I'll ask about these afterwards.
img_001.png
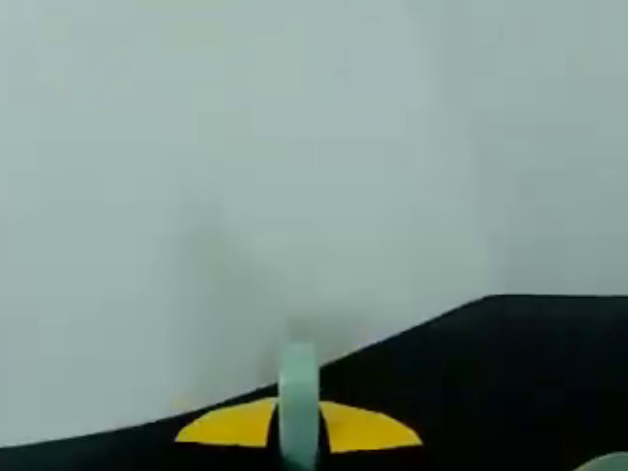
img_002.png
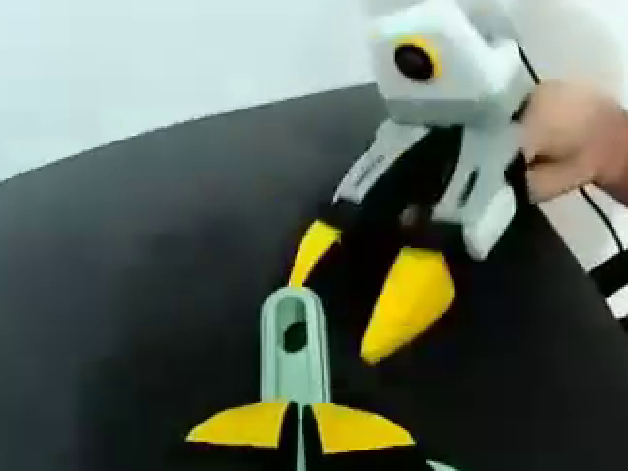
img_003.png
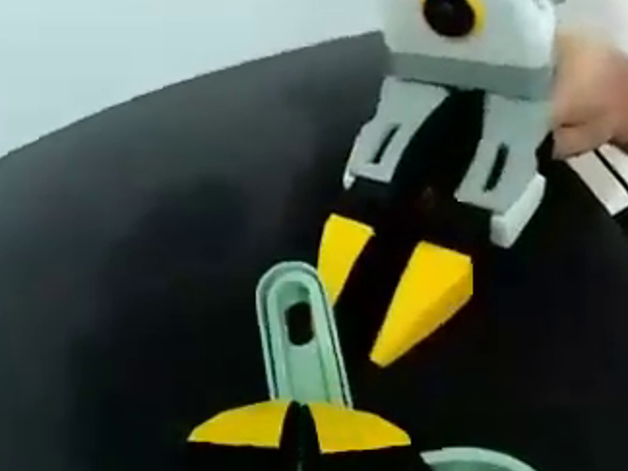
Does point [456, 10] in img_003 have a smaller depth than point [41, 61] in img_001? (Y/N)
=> Y
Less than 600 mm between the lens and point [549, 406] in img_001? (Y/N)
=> Y
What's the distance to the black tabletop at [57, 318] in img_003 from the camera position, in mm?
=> approx. 231 mm
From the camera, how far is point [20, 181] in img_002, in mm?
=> approx. 471 mm
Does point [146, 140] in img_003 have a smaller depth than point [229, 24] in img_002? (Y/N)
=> Y
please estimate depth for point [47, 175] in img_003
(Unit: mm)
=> approx. 371 mm
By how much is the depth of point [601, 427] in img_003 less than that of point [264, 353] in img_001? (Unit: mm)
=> 440 mm
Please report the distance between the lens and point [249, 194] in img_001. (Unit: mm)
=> approx. 568 mm
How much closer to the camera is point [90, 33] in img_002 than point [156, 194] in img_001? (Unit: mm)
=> 103 mm
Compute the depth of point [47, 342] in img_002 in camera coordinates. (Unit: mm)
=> approx. 240 mm
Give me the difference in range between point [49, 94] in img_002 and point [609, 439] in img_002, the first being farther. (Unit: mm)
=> approx. 310 mm
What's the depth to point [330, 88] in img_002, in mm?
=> approx. 490 mm
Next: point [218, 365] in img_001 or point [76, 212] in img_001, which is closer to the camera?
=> point [76, 212] in img_001
